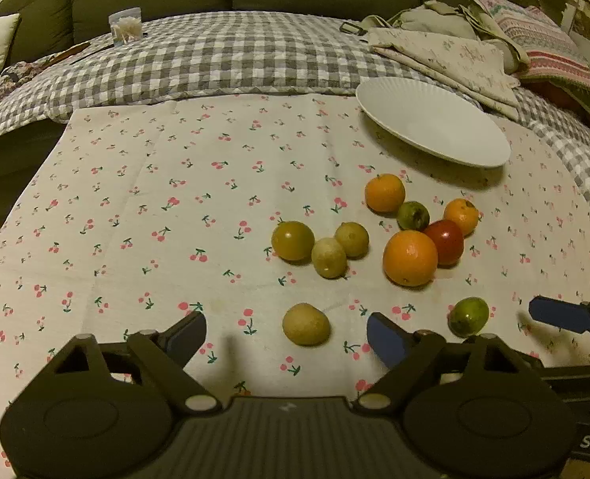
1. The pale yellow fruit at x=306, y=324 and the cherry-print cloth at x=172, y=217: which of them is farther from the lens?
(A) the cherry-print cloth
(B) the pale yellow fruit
(A)
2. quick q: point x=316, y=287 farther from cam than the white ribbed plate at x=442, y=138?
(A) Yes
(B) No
(B)
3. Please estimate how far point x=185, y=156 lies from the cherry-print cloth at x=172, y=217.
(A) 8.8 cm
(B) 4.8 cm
(A)
